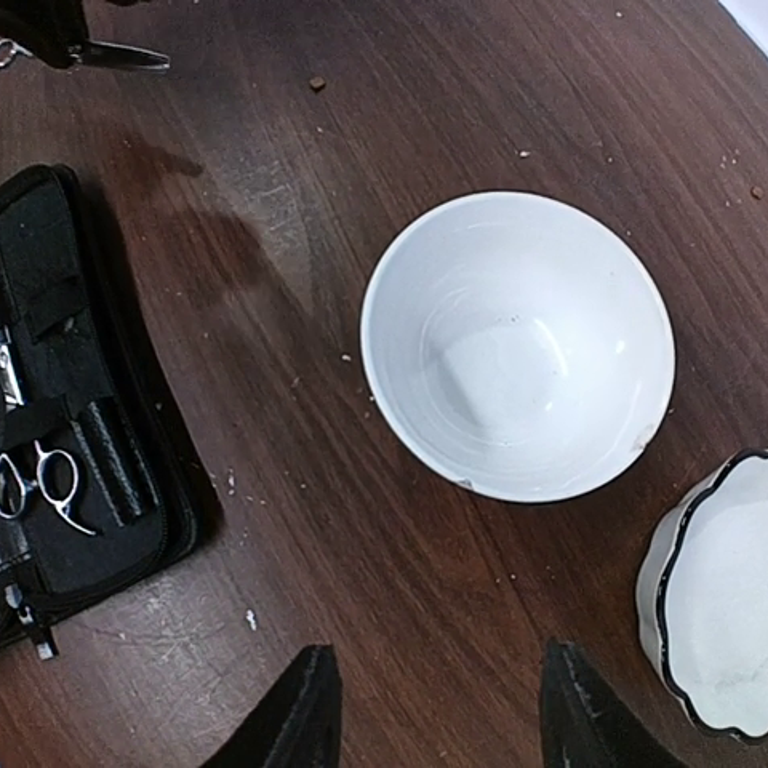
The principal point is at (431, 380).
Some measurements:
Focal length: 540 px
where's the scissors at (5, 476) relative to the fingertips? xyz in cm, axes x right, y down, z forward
(-20.4, -0.9, 10.7)

